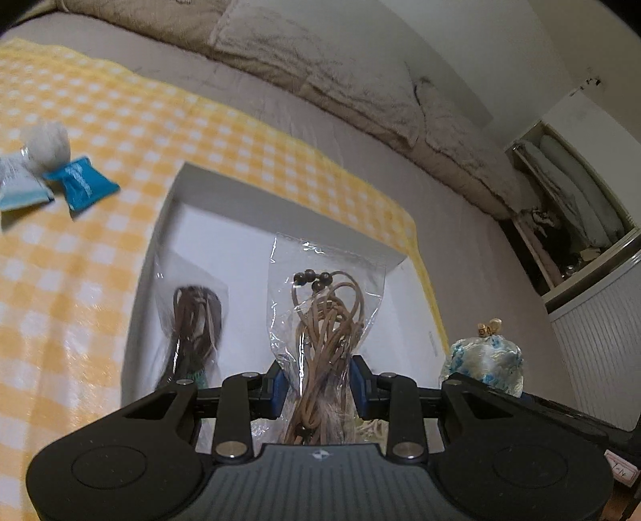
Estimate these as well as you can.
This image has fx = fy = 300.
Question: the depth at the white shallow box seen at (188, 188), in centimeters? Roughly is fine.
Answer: 27

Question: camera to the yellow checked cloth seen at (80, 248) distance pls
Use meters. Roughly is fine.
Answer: 0.19

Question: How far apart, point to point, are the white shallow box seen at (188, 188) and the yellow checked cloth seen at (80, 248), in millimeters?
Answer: 123

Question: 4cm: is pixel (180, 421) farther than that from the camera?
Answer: yes

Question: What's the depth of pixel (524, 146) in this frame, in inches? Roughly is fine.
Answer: 46

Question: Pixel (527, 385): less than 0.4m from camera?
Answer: no

